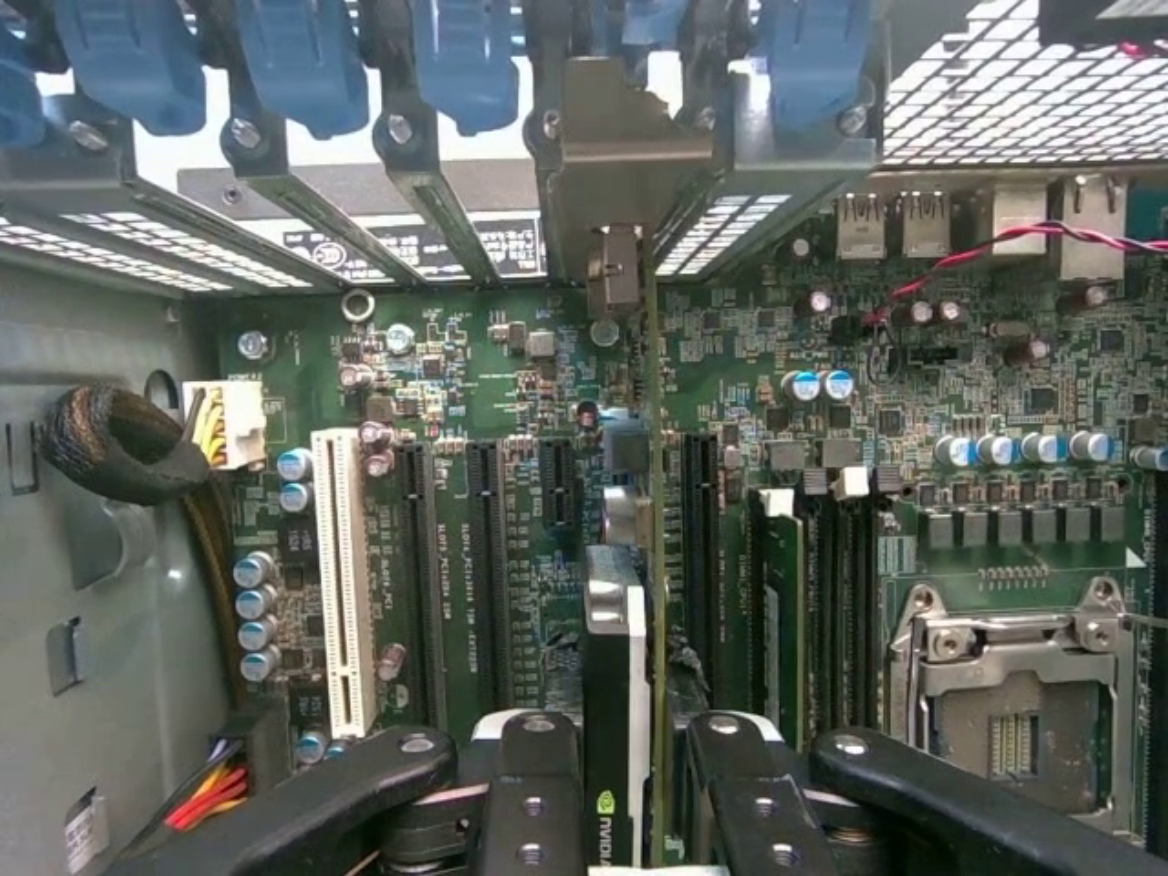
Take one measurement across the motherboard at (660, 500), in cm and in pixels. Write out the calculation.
True size ≈ 26.6 cm
Edges: (262, 467), (1153, 541)
Size in the image = √((1153 - 262)² + (541 - 467)²) = 894 px
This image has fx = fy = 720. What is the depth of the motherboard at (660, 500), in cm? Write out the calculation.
Depth = focal length · true size / size in the image = 720 · 26.6 / 894 = 21.4 cm
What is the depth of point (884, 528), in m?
0.213
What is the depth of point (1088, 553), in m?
0.215
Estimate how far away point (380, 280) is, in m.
0.195
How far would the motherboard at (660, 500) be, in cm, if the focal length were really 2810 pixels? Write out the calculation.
Depth = focal length · true size / size in the image = 2810 · 26.6 / 894 = 83.6 cm
